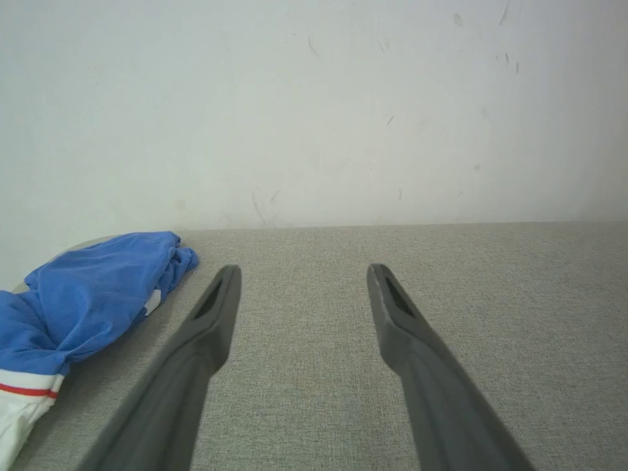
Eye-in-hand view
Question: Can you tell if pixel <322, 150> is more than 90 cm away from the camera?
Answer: No.

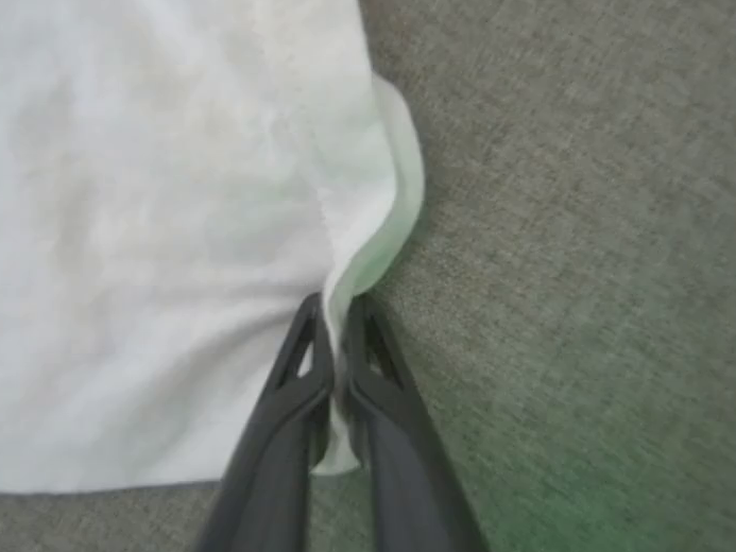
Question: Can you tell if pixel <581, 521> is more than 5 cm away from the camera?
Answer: Yes.

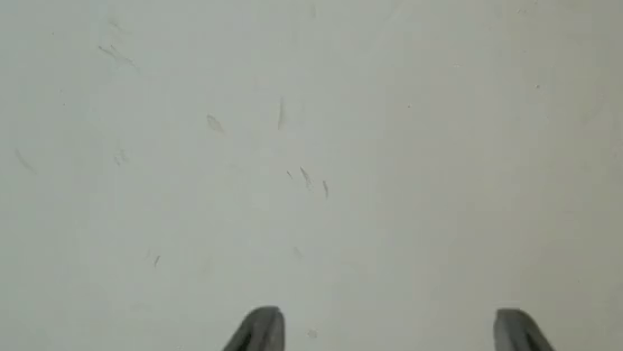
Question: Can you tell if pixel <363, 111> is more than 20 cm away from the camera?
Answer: Yes.

